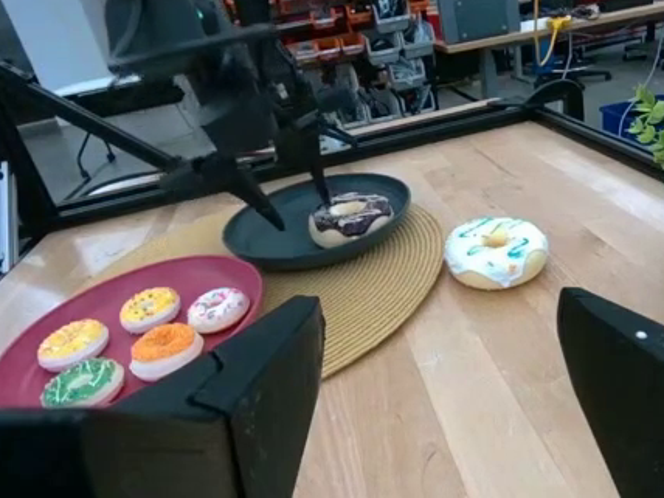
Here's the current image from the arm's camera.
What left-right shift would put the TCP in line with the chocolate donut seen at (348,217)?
5.4 centimeters to the left
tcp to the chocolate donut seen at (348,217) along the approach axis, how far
approximately 33.6 centimeters
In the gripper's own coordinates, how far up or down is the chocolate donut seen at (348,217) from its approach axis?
10.3 centimeters down
